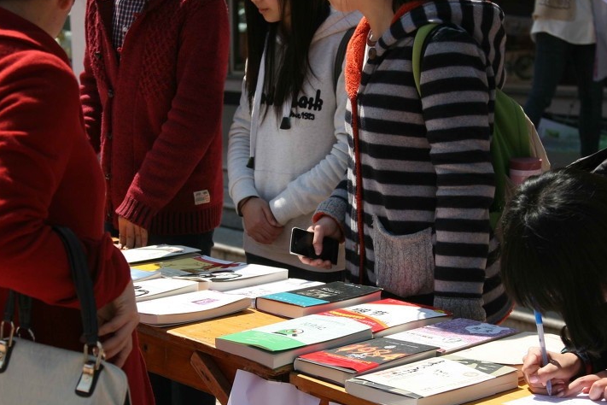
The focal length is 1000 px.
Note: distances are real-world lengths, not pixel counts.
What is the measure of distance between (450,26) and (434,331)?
2.33 feet

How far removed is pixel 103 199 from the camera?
1788mm

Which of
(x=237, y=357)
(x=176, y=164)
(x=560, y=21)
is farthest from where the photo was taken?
(x=560, y=21)

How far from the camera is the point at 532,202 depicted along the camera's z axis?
1.67 meters

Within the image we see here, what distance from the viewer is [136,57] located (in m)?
3.08

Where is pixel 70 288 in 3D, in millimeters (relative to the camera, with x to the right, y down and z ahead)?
(-385, 142, 1649)

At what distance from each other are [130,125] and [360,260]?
938mm

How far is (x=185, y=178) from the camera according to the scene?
301 cm

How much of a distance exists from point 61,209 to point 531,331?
3.04 metres

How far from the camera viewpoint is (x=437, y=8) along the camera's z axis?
2.36 meters

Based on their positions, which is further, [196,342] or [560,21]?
[560,21]

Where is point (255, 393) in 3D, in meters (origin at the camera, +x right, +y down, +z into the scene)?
(-0.10, 0.42, 2.17)

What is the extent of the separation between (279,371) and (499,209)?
73 centimetres

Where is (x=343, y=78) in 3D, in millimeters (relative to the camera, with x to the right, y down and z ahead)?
(113, -349, 2819)

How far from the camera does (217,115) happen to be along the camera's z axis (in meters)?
3.04

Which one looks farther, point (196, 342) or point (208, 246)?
point (208, 246)

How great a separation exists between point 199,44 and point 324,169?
0.54 meters

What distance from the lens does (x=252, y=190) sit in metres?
3.10

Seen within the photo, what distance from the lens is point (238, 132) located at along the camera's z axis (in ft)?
10.8

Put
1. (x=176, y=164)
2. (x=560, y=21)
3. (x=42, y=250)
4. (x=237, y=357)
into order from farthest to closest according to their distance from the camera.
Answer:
1. (x=560, y=21)
2. (x=176, y=164)
3. (x=237, y=357)
4. (x=42, y=250)

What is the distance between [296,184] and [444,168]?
2.33ft

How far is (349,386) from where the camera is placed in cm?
190

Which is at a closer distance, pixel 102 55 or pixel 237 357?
pixel 237 357
